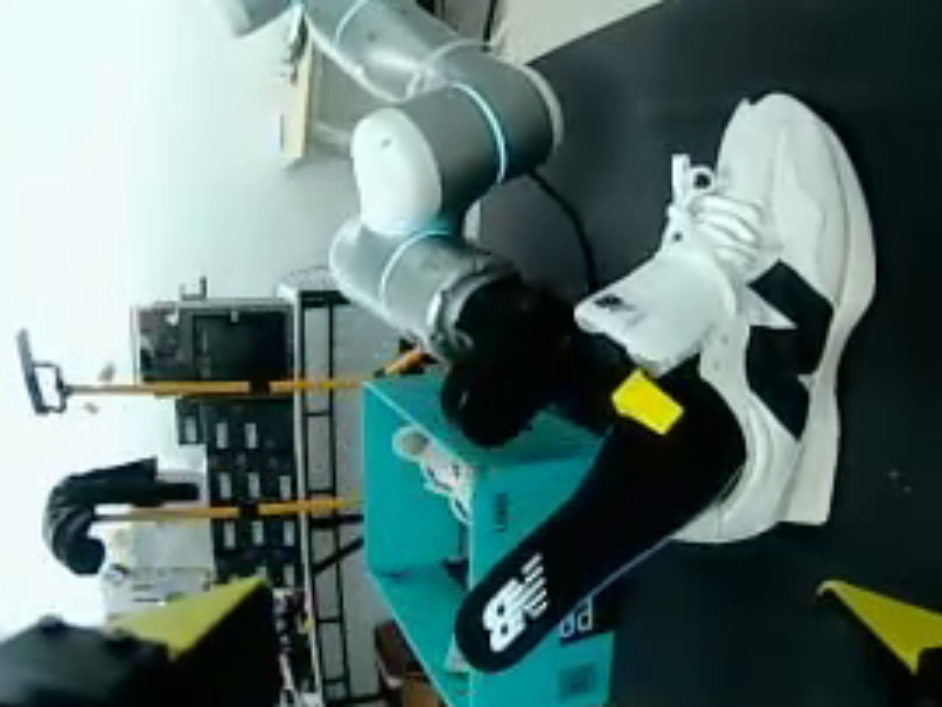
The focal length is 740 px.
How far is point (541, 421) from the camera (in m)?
0.762
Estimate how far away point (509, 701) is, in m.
0.651
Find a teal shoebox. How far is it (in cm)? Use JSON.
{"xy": [421, 554], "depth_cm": 102.6}
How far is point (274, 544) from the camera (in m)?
2.983
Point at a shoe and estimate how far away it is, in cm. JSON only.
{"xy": [754, 285], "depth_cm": 42.4}
